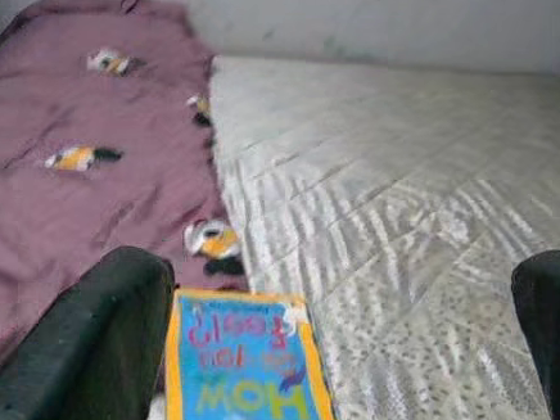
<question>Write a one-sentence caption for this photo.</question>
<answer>A colorful book lies between two dark gripper fingers, near a purple patterned cloth and a shiny pale quilted surface.</answer>
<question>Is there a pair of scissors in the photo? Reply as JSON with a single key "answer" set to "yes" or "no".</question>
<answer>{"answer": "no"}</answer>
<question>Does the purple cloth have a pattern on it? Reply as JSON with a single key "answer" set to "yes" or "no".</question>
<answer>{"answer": "yes"}</answer>
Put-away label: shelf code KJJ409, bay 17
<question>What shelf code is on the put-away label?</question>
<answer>KJJ409</answer>
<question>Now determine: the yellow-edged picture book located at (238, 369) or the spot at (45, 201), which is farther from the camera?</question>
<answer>In terms of distance to the camera, between the yellow-edged picture book located at (238, 369) and the spot at (45, 201) the larger belongs to the spot at (45, 201).</answer>
